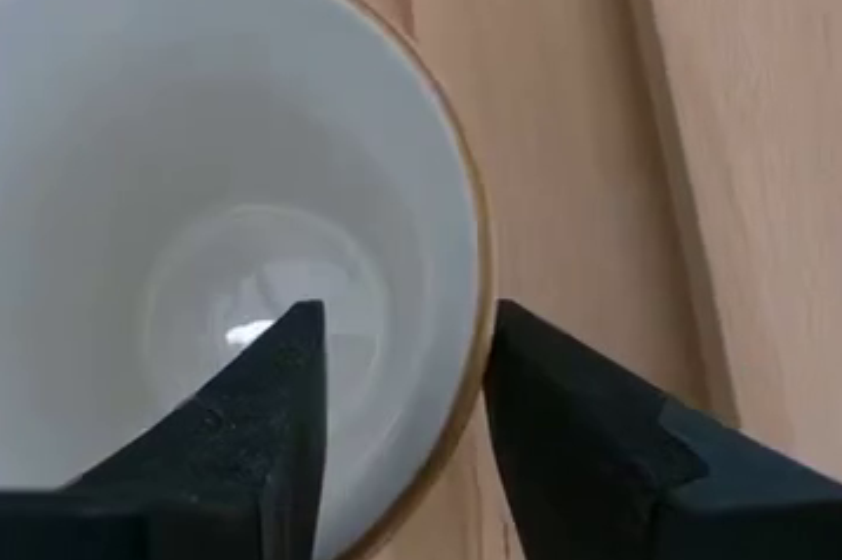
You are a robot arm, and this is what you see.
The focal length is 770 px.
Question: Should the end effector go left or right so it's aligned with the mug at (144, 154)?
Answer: Left.

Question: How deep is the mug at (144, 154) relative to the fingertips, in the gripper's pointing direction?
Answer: Approx. 36 millimeters.

